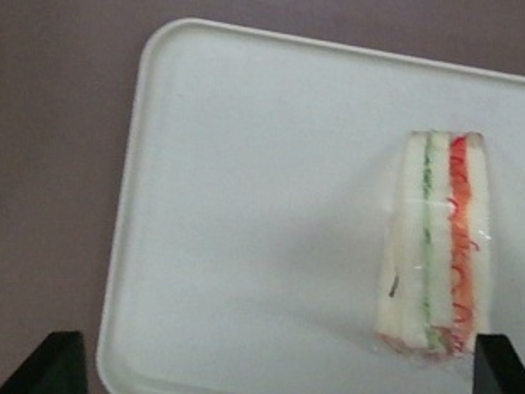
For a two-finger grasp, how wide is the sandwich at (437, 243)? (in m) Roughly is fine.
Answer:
Around 0.06 m across.
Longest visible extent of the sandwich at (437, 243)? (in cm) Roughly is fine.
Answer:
Probably 13 cm.
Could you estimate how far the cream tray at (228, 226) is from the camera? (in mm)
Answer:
Maybe 435 mm.
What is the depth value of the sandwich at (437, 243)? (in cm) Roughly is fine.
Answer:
The camera is 37 cm from the sandwich at (437, 243).
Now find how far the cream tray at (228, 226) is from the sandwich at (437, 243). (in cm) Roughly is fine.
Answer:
About 14 cm apart.
